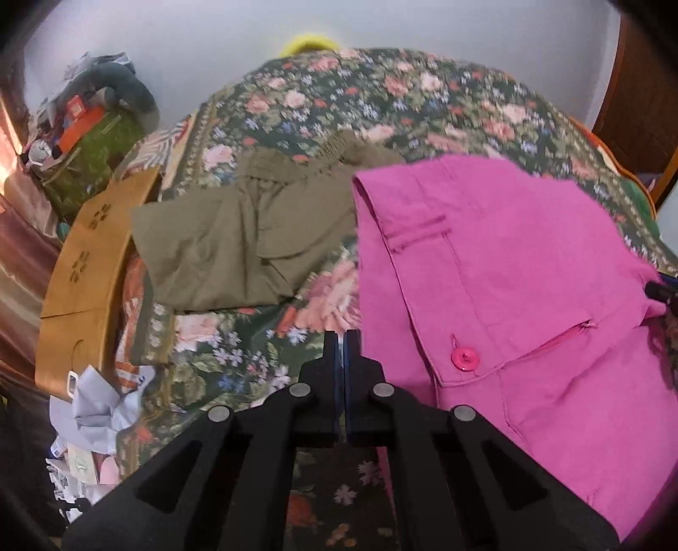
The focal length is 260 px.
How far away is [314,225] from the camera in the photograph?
0.267 metres

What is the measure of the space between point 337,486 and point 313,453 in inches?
0.90

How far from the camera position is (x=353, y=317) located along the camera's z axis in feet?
0.504

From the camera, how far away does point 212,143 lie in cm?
35.9

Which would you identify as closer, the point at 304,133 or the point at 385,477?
the point at 385,477

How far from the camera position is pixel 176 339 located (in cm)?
21.6

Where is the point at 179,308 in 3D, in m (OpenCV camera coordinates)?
(-0.166, 0.037, 0.231)

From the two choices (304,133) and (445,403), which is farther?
(304,133)

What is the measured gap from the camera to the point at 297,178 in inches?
12.37

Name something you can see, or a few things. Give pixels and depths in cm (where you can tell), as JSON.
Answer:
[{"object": "cardboard box", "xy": [85, 276]}, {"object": "olive garment", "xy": [237, 246], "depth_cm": 26.8}, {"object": "floral bedspread", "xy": [382, 98], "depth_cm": 39.6}]

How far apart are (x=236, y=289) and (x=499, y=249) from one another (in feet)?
0.779

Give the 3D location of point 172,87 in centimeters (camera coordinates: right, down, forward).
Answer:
(-88.1, -97.2, 88.0)

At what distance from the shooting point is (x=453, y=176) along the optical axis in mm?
190

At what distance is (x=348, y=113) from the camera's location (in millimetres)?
391

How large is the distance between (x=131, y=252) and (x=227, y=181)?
243mm

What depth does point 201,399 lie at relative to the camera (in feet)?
0.645

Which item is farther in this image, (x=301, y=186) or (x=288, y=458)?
(x=301, y=186)

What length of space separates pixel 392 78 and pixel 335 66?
120 millimetres
